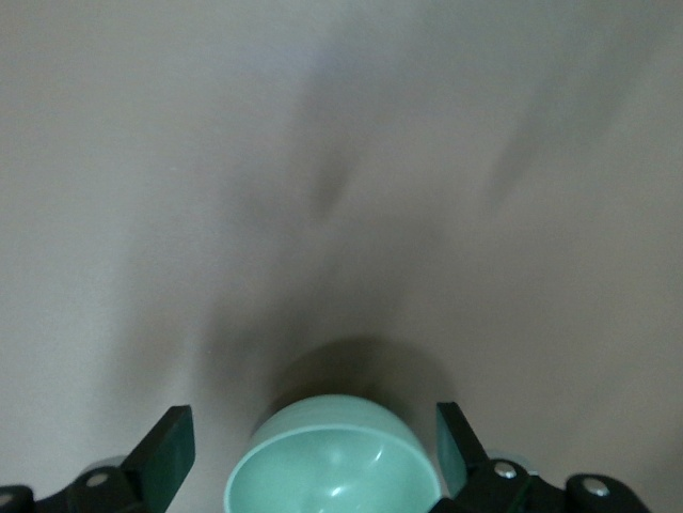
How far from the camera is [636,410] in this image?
11.86 inches

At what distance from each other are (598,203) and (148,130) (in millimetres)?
259

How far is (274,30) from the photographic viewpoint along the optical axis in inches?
8.08

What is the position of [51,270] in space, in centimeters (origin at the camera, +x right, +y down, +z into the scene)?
(-18.1, 0.8, 25.3)

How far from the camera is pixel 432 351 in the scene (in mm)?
280

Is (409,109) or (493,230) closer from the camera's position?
(409,109)

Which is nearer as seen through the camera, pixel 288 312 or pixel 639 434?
pixel 288 312

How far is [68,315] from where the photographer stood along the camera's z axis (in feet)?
0.867

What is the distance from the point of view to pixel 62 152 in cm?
22.5

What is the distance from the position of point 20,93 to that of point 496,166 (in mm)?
258

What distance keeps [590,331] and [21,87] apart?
36.6 centimetres

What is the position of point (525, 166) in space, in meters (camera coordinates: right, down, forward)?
(0.103, -0.052, 0.233)

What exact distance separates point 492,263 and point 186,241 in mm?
187

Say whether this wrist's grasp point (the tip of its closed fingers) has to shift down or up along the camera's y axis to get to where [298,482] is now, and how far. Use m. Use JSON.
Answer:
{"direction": "down", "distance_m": 0.103}

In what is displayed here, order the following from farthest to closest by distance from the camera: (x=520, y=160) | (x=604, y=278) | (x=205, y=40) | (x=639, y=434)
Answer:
1. (x=639, y=434)
2. (x=604, y=278)
3. (x=520, y=160)
4. (x=205, y=40)

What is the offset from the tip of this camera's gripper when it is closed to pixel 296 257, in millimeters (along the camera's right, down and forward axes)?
(-18, -60, 88)

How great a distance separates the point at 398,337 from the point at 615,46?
0.663 ft

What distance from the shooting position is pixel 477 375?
0.289 m

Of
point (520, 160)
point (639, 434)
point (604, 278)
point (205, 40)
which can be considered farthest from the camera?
point (639, 434)

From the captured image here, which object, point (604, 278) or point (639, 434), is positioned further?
point (639, 434)

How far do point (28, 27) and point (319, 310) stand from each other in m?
0.213

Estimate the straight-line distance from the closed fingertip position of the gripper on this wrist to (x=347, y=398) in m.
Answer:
0.105

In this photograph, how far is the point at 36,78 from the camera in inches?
8.32

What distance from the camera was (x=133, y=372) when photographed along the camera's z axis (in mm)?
283

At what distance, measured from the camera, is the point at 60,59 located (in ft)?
0.683

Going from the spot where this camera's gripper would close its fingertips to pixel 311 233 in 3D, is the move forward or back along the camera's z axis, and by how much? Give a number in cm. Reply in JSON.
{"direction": "forward", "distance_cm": 8.3}

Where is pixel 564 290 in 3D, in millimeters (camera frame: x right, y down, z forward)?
(141, 21, 264)
